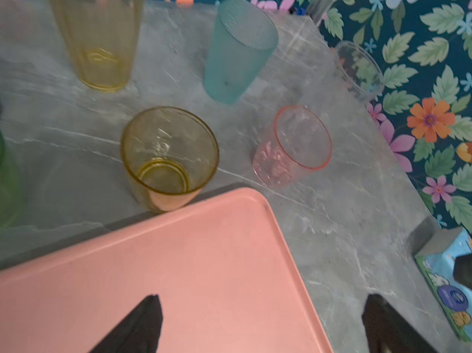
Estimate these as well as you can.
* **wrist-cam fingertip alignment to the pale blue tumbler:** Left by 3.6cm, up by 7.0cm.
* **L/R of the salmon-pink tray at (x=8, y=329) w.r.t. gripper:** Left.
* **the salmon-pink tray vertical offset from gripper line, gripper frame:** Down by 10.9cm.
